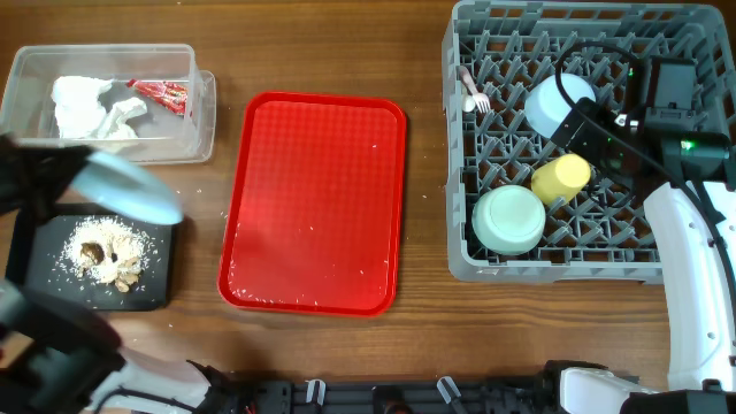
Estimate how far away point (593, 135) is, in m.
0.653
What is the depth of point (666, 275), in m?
0.468
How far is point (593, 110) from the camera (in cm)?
65.6
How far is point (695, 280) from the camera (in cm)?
42.9
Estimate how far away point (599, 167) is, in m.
0.658
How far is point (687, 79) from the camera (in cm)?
51.7
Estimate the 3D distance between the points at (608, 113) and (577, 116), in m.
0.038
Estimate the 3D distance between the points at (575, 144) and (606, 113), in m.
0.051
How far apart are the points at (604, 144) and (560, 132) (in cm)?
7.1
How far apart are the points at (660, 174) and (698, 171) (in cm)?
3.1
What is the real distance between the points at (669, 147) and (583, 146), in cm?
18.5
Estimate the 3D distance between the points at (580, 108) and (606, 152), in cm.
8.5
